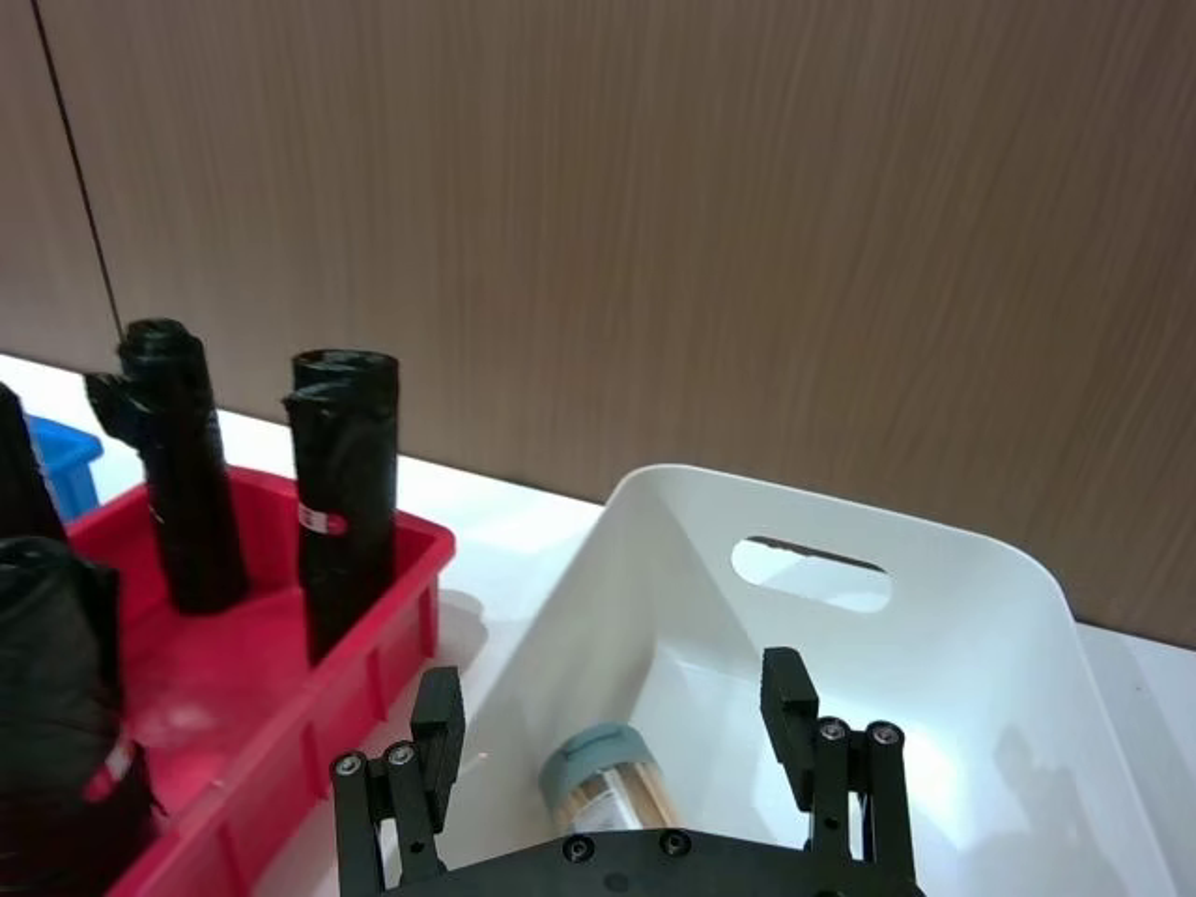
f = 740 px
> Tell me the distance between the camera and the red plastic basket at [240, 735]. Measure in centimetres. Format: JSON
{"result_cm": 34.5}
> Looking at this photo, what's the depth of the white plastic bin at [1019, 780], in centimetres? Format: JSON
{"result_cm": 30.0}
